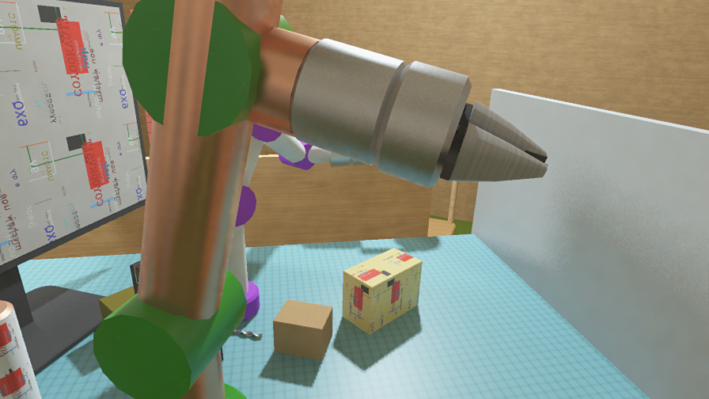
[INFO] the box near (x=303, y=329) z-depth: 0.54 m.
[INFO] less depth (point (x=206, y=79) vs point (x=428, y=194)): Point (x=206, y=79).
[INFO] viewer distance to point (x=393, y=106): 0.24 m.
[INFO] camera-to-point (x=178, y=295) distance: 0.32 m.
[INFO] lens-to-point (x=32, y=353) distance: 0.53 m.
[INFO] farther of point (x=197, y=370) and point (x=352, y=282): Point (x=352, y=282).
